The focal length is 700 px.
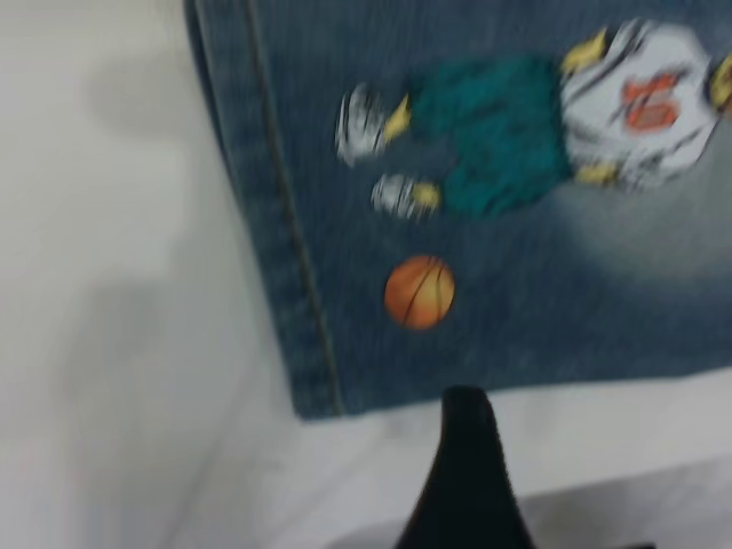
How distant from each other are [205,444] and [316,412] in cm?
4.2

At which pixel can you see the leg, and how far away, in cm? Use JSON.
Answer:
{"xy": [504, 287], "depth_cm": 26.7}

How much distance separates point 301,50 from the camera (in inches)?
9.11

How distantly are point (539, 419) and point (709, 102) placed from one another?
13.9cm

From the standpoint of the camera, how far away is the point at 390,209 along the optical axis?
0.818 ft

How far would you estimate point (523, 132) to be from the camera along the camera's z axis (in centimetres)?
25.5

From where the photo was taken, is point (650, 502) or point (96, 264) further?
point (650, 502)

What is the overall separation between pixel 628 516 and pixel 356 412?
145mm

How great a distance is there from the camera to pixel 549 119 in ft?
0.839

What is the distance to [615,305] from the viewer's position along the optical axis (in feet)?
0.923

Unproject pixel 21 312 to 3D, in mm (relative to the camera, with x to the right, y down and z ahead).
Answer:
(-115, 10, 232)

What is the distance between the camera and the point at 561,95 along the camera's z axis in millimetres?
254

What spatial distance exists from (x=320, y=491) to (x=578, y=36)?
0.193 meters

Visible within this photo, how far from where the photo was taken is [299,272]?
247 mm

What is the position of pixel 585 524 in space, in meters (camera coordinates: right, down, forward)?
(0.093, 0.107, 0.311)

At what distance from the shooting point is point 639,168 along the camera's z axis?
0.900ft
